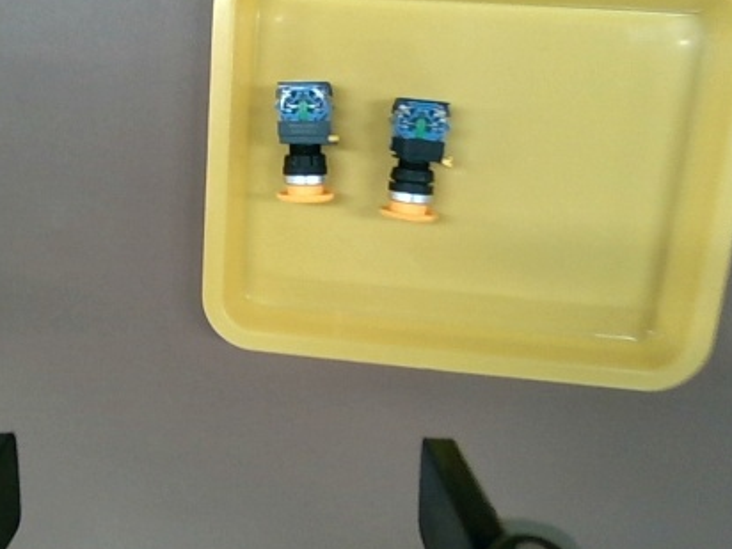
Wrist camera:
Query: In this image, how far are the gripper's fingertips from the tray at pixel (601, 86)? Report lengths in meters.
Result: 0.378 m
